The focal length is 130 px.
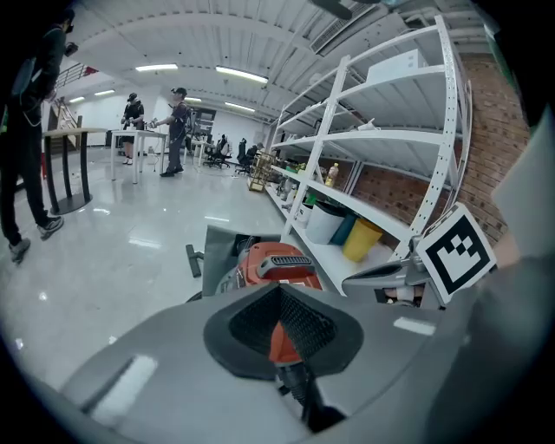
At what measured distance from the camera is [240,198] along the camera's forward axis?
6.660ft

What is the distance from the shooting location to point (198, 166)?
350.1 cm

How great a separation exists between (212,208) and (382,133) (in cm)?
162.6

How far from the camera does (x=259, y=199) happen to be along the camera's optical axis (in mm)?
2272

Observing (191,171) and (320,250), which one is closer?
(320,250)

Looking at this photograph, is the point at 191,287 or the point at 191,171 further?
the point at 191,171

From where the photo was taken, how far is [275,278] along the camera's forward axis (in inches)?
10.74

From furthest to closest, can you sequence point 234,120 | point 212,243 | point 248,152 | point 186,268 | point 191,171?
point 234,120, point 248,152, point 191,171, point 186,268, point 212,243

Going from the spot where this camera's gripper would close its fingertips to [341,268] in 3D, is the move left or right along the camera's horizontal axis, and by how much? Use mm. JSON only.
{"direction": "right", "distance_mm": 421}

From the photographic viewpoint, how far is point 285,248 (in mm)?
371

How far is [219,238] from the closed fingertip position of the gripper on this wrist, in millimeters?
352

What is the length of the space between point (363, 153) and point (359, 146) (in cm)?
15.8

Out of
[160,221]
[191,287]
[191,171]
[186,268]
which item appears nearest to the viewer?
[191,287]

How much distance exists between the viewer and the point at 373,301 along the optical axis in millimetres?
126

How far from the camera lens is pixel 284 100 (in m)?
3.54

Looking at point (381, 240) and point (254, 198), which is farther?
point (254, 198)

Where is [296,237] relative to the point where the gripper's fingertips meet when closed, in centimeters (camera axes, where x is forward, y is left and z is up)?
(127.7, -19.7, -13.2)

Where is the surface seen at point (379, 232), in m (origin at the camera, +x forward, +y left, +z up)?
(0.757, -0.698, -0.088)

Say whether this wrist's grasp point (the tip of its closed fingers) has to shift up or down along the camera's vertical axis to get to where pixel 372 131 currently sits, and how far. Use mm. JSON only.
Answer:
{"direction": "up", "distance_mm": 555}

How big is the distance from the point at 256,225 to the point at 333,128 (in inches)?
70.78

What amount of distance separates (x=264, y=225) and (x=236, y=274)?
113.6 cm

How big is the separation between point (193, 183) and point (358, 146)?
2443 millimetres

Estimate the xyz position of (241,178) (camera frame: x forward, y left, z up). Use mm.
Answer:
(3590, 1023, 1205)

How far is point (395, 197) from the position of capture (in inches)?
36.98

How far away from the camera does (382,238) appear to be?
1.03 meters

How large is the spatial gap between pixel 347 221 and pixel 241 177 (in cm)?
345.7

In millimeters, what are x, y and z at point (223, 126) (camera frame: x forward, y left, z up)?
(5015, 2478, 4335)
